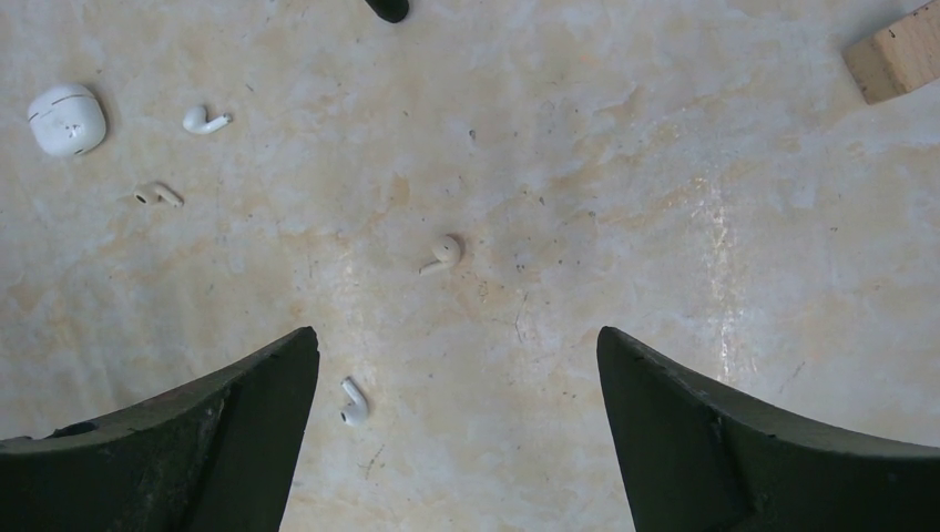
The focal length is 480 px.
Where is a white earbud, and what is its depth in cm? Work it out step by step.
Position in the image: (197, 126)
Endpoints: (185, 116), (221, 126)
Apparent size = √((221 - 185)² + (126 - 116)²) = 37 px
True size ≈ 2.4 cm
Depth = focal length × true size / apparent size = 480 × 2.4 / 37 = 31.1 cm
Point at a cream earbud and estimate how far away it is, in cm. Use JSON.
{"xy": [151, 191], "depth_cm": 34.9}
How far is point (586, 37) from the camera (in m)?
0.260
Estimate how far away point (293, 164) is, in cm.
31.7
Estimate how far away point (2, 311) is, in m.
0.409
